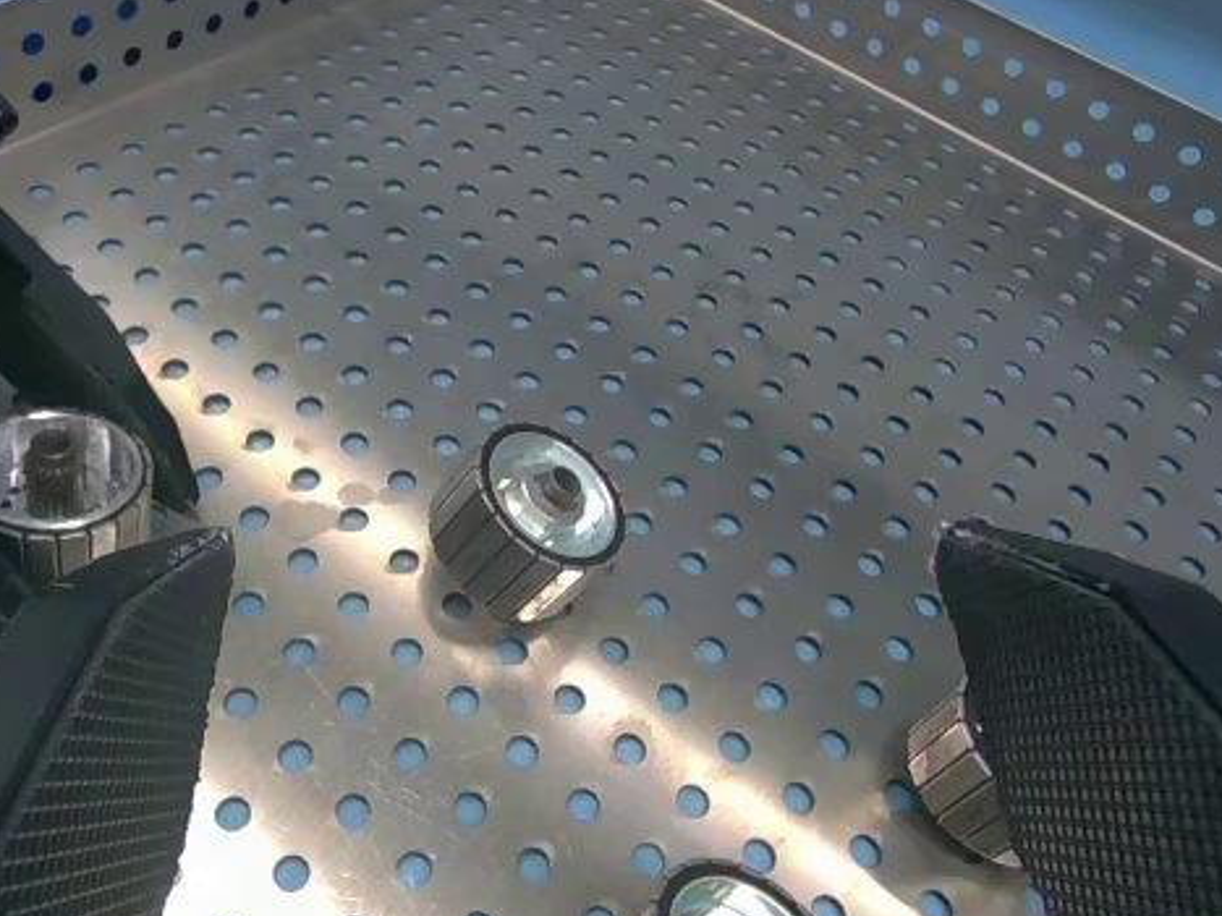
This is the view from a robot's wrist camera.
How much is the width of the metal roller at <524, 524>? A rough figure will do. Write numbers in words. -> four centimetres
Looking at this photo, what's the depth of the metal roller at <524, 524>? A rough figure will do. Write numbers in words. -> twenty-two centimetres
